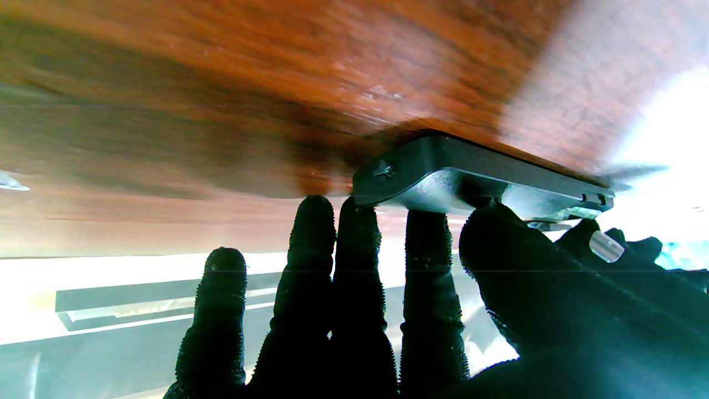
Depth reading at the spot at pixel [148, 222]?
0.174 metres
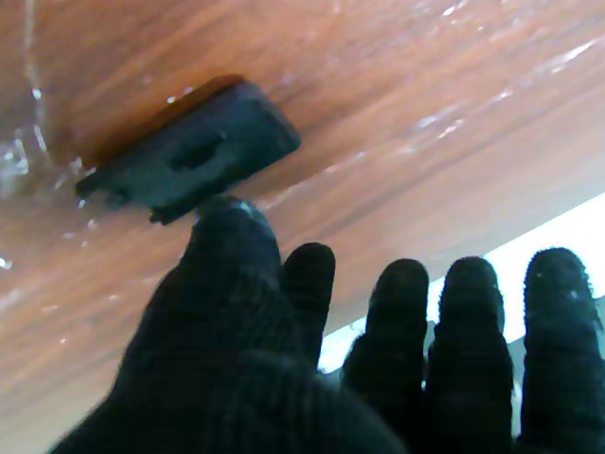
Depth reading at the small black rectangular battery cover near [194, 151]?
0.144 metres
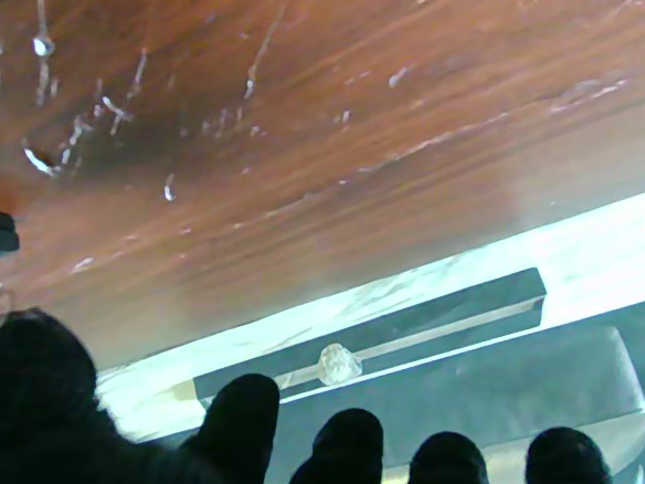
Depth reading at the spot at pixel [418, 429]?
0.546 metres
